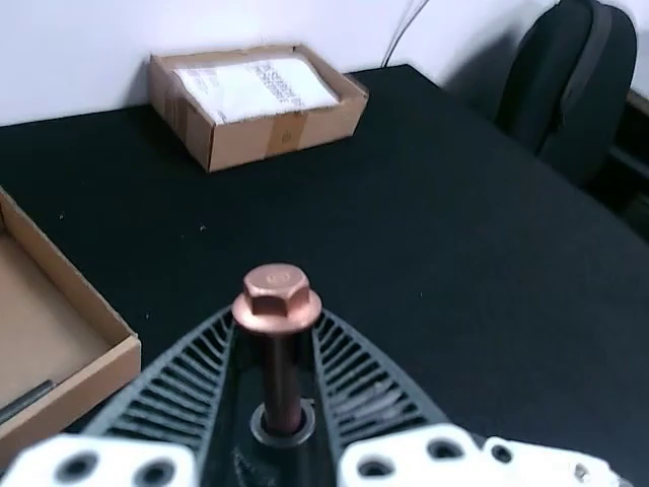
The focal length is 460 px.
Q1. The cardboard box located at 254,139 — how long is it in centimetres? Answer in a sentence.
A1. It's about 20.0 cm long.

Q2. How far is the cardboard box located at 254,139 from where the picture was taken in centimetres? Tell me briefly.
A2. Approximately 39.5 cm.

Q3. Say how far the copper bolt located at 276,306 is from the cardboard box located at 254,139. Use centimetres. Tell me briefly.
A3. 31.6 cm

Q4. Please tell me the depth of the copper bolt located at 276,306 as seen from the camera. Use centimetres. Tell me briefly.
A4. Close to 9.8 cm.

